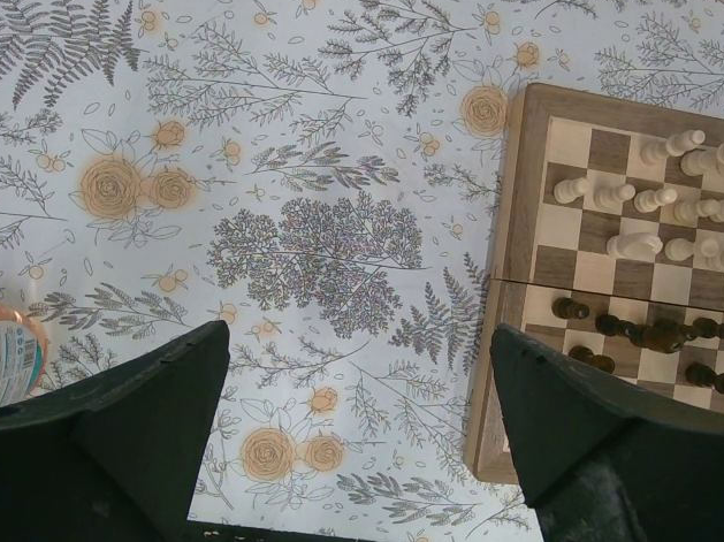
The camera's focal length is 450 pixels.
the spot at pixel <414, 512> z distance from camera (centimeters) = 33.6
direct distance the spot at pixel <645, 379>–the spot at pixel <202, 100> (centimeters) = 38.1
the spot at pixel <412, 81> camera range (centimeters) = 33.6
